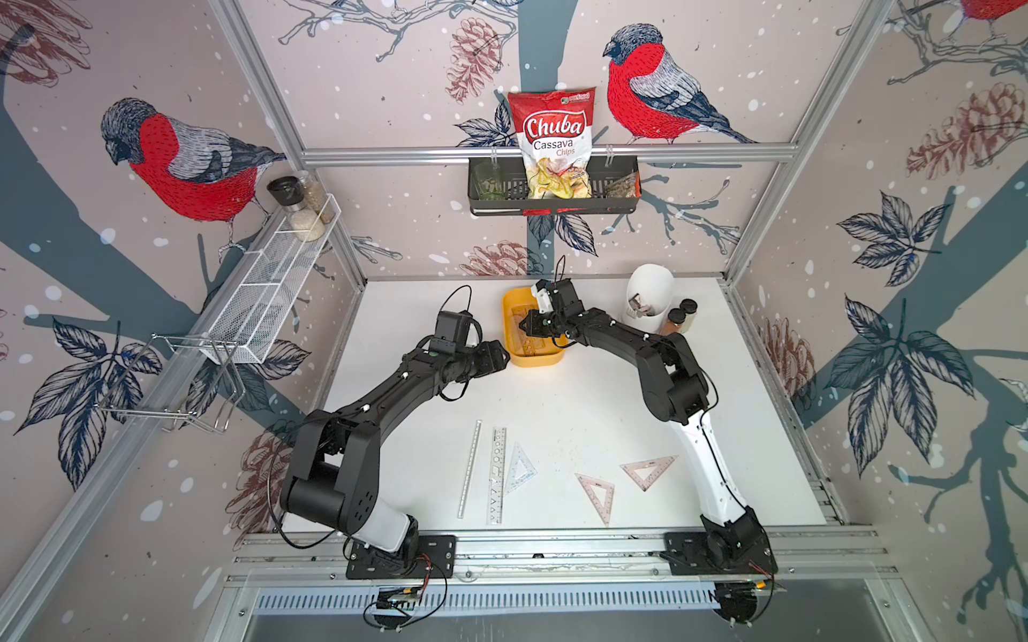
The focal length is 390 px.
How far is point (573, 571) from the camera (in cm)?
73.5
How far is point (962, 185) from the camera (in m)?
0.603
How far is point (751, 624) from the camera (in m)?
0.677
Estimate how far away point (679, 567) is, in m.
0.727
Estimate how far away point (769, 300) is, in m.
1.099
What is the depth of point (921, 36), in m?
0.659
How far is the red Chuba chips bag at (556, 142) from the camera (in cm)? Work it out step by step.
Real size ~ 15.9 cm
Edge pixels: (519, 142), (592, 142)
Apparent size = 592 - 519 = 73 px
Depth = focal length * real size / apparent size = 390 * 15.9 / 73 = 84.9 cm
